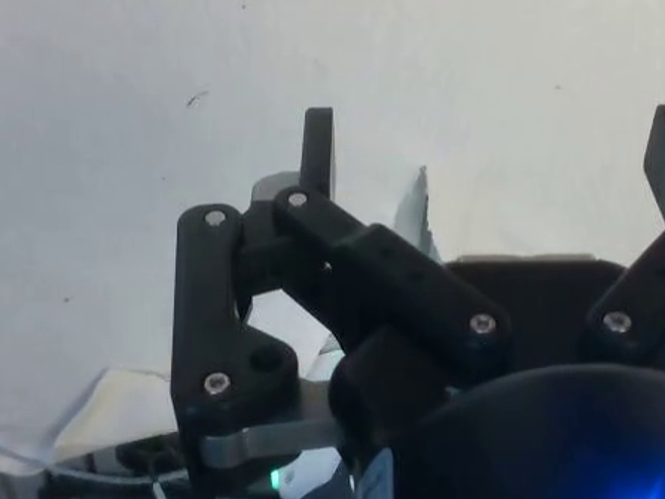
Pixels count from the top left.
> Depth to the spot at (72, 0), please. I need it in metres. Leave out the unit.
0.508
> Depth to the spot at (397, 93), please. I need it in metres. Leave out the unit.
0.558
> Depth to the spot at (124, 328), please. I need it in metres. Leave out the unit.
0.714
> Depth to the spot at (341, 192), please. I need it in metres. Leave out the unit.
0.617
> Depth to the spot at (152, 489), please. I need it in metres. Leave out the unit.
0.898
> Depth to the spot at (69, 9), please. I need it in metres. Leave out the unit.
0.512
